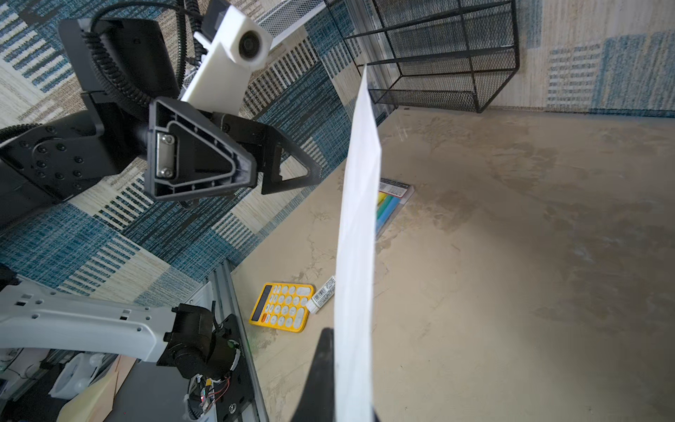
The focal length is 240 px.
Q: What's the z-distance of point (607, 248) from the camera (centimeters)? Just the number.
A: 28.9
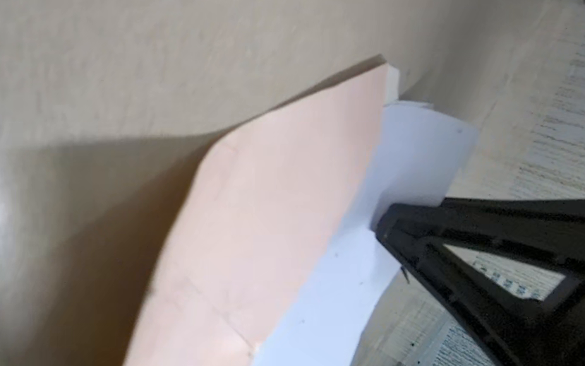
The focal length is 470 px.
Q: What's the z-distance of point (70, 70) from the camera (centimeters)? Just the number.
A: 5.5
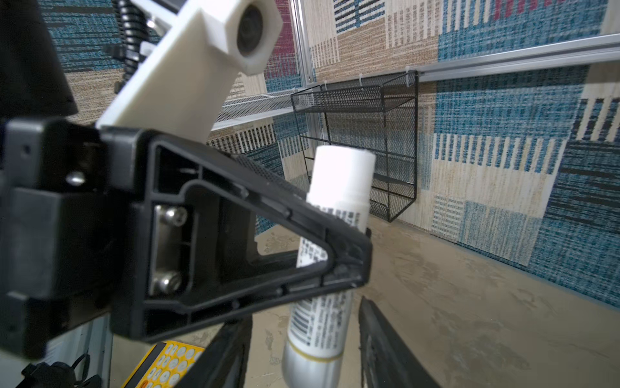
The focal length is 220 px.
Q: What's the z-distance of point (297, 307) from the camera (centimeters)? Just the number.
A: 8.5
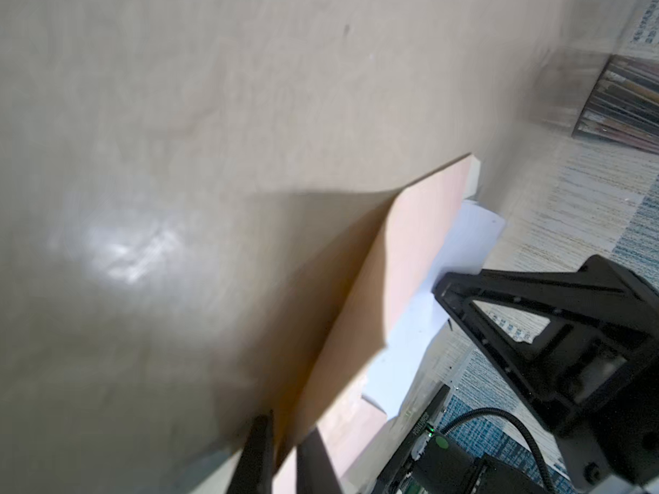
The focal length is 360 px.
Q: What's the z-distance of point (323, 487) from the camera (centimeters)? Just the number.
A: 7.1
